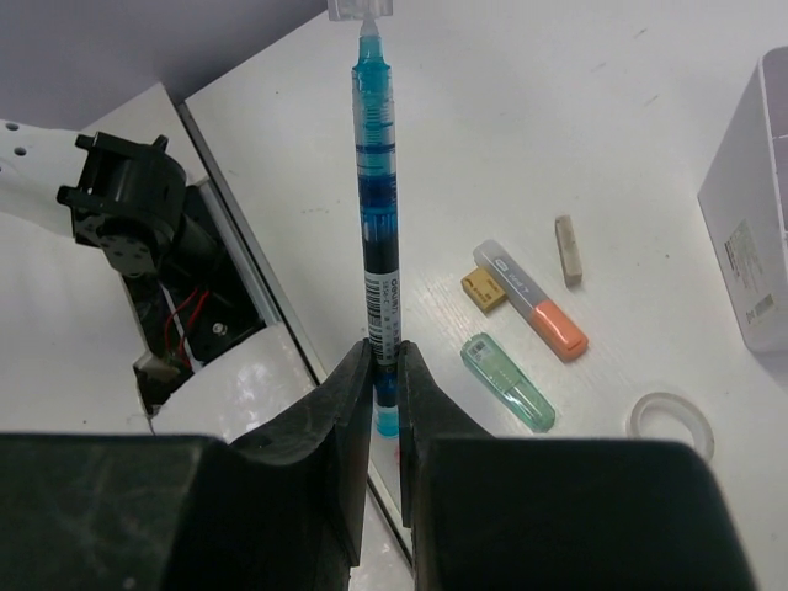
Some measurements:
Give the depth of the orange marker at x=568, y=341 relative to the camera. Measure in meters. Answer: 0.352 meters
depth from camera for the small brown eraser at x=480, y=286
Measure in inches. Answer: 15.3 inches
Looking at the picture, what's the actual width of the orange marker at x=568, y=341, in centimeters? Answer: 2.4 centimeters
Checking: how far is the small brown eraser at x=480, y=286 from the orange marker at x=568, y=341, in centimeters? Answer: 8.0 centimeters
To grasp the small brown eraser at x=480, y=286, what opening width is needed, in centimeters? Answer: 2.4 centimeters
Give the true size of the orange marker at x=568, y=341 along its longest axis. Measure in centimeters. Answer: 11.7 centimeters
